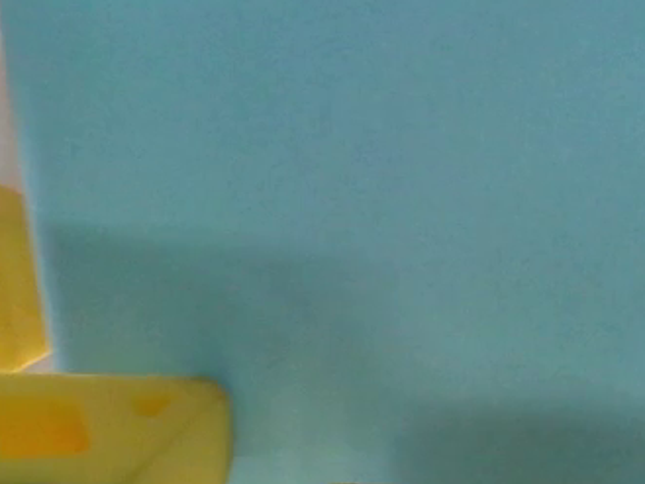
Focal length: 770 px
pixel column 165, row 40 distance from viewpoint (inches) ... 4.0
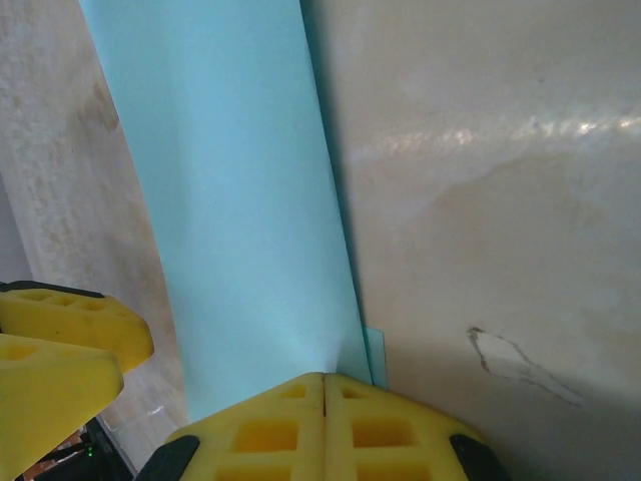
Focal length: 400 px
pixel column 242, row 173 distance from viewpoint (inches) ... 3.8
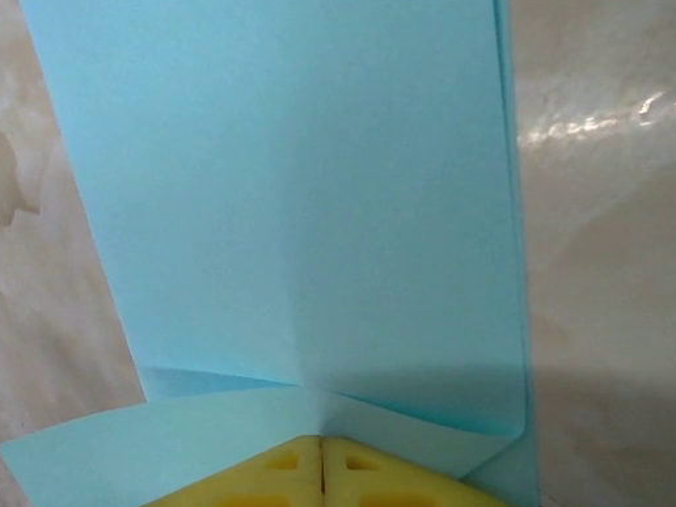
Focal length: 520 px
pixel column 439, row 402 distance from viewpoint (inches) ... 2.9
